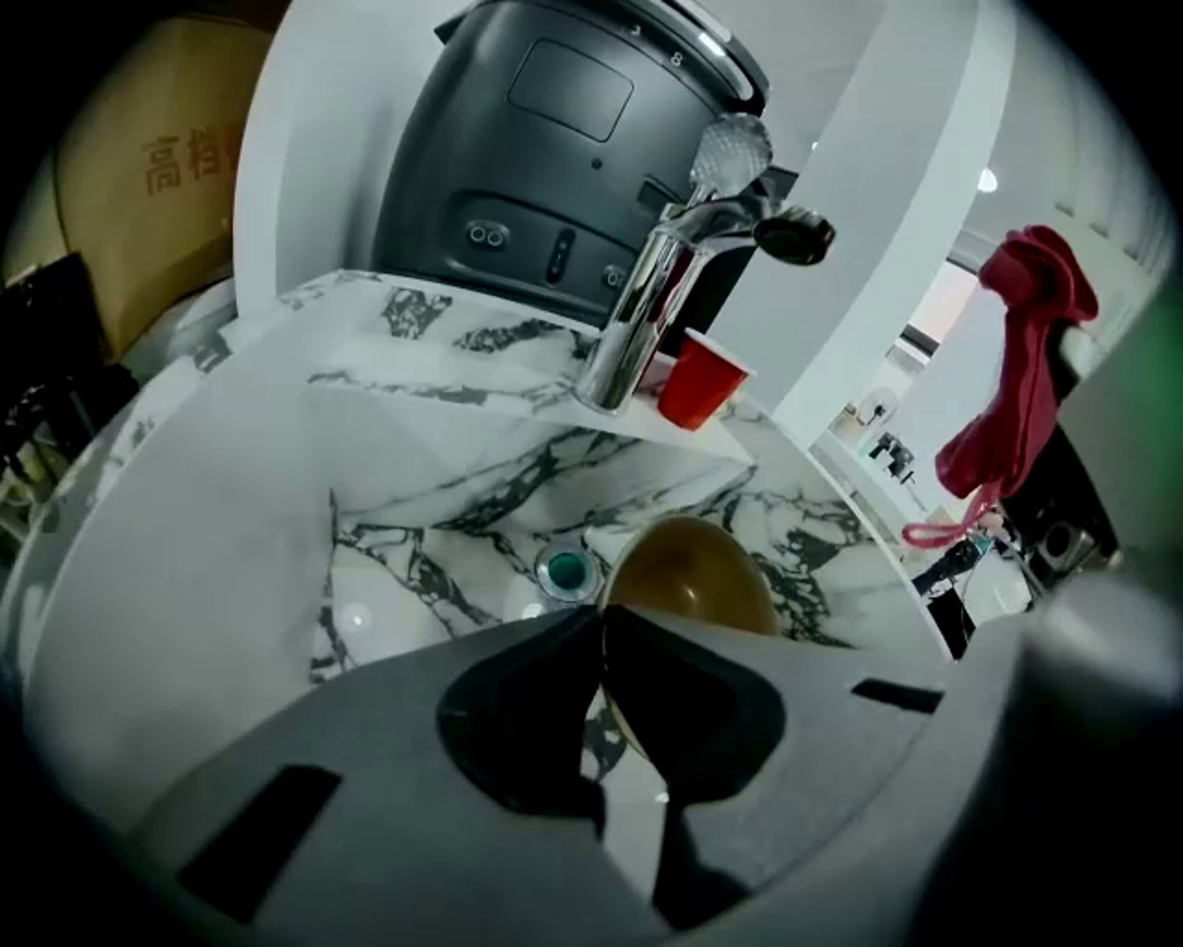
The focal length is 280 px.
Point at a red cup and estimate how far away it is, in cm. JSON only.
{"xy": [703, 385], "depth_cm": 22.3}
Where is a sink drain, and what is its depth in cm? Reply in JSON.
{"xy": [566, 574], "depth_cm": 24.7}
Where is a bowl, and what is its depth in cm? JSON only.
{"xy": [695, 570], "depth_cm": 15.1}
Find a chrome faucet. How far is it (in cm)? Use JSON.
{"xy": [657, 278], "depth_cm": 15.4}
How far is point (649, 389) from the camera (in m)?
0.275
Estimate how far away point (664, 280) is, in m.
0.155
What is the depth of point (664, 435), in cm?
22.9
